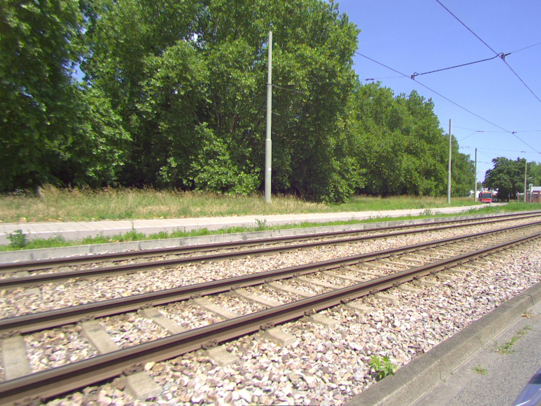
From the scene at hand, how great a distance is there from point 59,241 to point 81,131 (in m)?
13.2

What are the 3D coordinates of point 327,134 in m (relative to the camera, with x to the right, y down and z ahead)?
(5.14, -5.87, 29.64)

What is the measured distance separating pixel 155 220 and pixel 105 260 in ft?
19.7

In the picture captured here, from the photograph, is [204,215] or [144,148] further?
[144,148]

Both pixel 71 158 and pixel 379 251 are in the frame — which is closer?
pixel 379 251

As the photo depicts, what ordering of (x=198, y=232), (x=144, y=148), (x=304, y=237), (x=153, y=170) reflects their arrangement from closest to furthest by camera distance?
1. (x=198, y=232)
2. (x=304, y=237)
3. (x=153, y=170)
4. (x=144, y=148)

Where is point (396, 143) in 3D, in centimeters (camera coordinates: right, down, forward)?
(1980, -902, 5198)

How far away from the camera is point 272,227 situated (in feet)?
35.0

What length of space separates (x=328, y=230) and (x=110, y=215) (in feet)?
25.8

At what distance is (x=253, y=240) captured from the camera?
968 centimetres

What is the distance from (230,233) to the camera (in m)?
9.53

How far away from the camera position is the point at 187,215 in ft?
46.2

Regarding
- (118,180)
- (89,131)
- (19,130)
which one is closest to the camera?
(19,130)

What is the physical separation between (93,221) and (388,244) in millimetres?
9577

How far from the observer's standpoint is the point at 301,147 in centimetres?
2928

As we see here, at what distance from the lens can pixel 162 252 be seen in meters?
7.44

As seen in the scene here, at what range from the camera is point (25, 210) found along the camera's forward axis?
37.6 ft

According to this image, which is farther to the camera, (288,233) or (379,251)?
(288,233)

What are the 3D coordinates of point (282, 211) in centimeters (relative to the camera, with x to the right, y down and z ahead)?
(62, 45, 1732)

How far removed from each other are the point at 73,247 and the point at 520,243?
11.6 m

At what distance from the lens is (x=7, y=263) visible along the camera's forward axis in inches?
254

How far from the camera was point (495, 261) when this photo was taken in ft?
22.9

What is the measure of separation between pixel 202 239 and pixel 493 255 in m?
7.17
